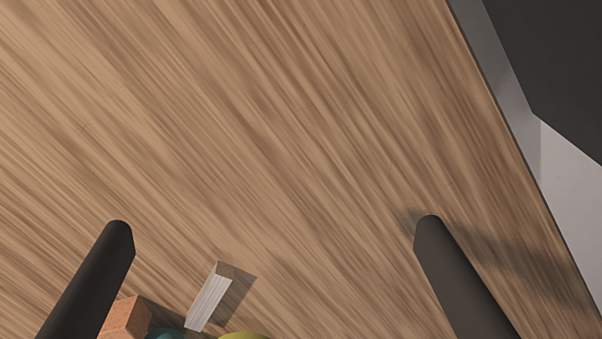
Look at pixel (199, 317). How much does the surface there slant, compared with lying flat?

About 0 degrees.

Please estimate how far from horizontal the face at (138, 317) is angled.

About 90 degrees.

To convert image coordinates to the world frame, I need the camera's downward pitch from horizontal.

About 59 degrees.

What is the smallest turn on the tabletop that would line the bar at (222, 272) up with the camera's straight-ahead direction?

About 31 degrees.

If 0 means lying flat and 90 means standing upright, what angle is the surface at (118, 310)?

About 90 degrees.

